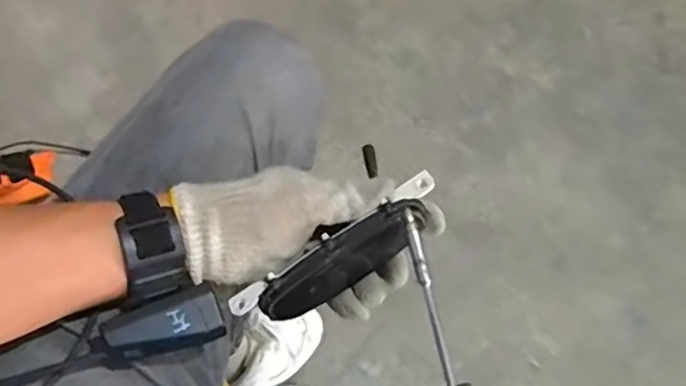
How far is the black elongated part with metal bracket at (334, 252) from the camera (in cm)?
43.1
